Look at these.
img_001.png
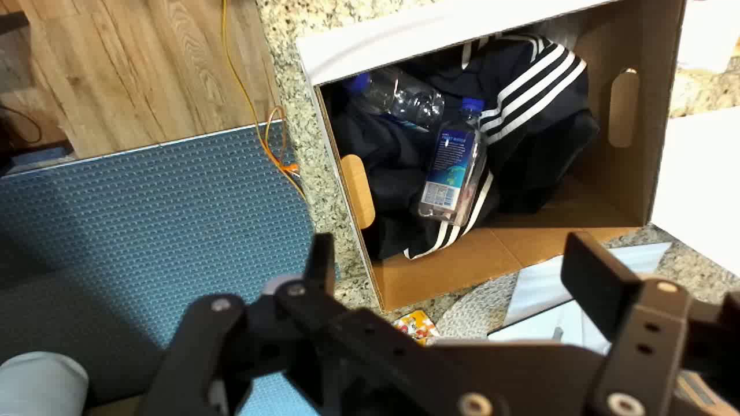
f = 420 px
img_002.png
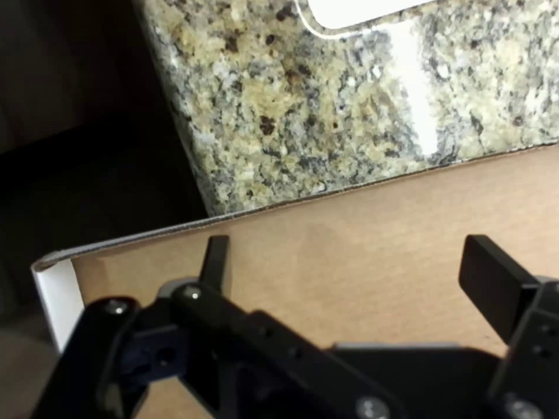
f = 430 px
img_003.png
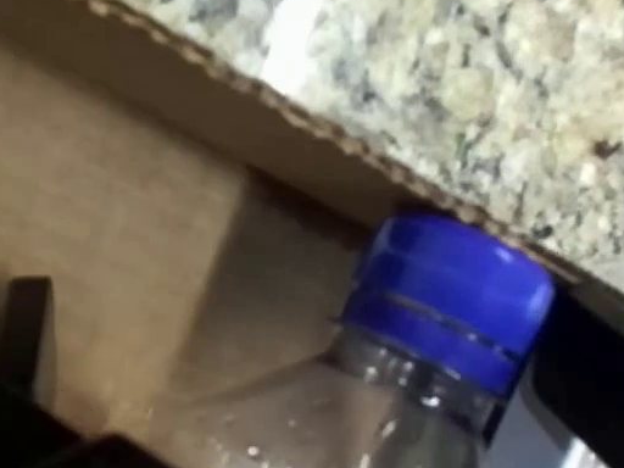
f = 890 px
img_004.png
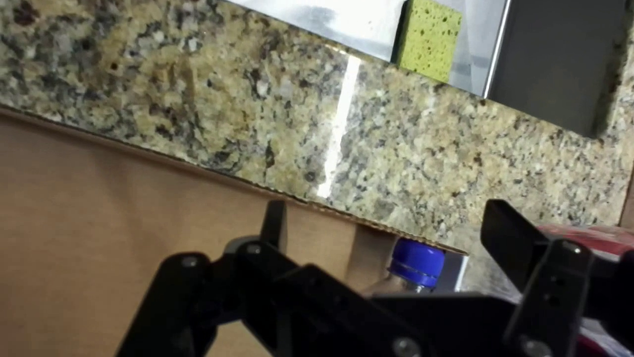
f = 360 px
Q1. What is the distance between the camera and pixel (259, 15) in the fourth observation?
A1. 8.3 inches

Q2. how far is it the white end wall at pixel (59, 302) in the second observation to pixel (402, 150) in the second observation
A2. 8.4 inches

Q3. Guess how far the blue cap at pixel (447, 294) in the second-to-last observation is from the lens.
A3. 5.9 inches

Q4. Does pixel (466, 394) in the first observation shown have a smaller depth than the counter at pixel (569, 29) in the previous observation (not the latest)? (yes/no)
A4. Yes

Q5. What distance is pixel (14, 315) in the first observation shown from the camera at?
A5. 58.8 inches

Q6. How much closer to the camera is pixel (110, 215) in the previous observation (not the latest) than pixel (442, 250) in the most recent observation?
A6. 2.5 inches

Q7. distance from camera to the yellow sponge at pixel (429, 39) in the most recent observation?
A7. 16.3 inches

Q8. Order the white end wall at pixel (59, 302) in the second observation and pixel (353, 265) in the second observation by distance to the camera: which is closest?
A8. The white end wall at pixel (59, 302) in the second observation

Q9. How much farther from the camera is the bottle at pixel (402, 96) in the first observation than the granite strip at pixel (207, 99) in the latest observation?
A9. 12.9 inches

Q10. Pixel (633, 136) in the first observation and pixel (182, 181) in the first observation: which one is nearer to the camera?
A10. Pixel (633, 136) in the first observation

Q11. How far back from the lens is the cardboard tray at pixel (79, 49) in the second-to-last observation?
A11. 5.6 inches

